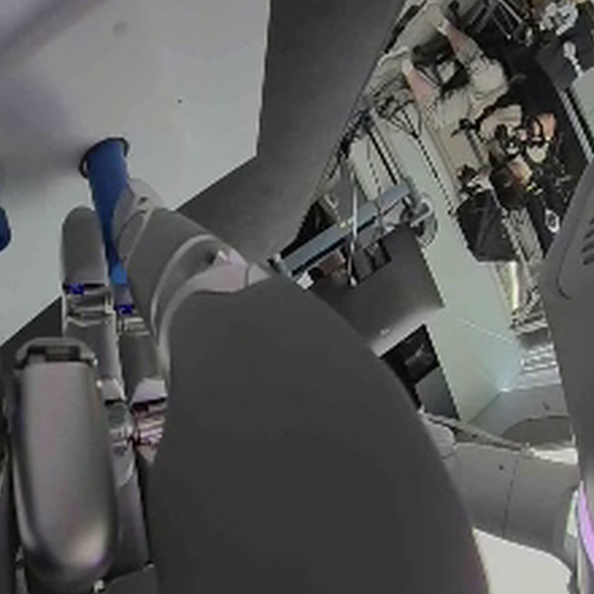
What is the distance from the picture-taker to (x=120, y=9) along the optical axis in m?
0.09

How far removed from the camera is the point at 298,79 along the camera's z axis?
20.1 centimetres

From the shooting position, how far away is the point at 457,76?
7.683 ft

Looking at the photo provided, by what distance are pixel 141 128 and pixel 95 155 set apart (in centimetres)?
2.5

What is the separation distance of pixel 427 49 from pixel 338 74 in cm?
267.9

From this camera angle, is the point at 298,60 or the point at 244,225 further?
the point at 244,225

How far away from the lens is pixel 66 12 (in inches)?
2.83

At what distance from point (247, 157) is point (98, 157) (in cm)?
13.3

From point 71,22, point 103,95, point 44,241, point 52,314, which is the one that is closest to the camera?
point 71,22

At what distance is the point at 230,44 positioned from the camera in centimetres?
13.5

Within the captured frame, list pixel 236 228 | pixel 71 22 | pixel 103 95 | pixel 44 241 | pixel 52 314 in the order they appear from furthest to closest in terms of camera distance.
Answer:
pixel 236 228
pixel 52 314
pixel 44 241
pixel 103 95
pixel 71 22

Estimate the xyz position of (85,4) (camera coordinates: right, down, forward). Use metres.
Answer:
(-0.051, -0.065, 0.075)

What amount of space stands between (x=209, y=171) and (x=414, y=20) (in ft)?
7.75

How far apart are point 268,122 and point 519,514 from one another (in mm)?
442

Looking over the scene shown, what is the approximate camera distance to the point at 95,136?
0.381 feet

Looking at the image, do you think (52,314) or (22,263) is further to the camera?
(52,314)

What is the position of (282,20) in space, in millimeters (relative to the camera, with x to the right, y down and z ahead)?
(-2, -97, 146)

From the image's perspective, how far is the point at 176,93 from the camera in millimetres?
136

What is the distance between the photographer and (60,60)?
0.08 metres

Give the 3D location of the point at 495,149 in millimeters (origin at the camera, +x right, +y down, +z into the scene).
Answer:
(1504, -882, 2521)

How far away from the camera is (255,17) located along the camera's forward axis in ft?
0.43

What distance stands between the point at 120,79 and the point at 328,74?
145mm

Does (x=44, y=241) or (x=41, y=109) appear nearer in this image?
(x=41, y=109)
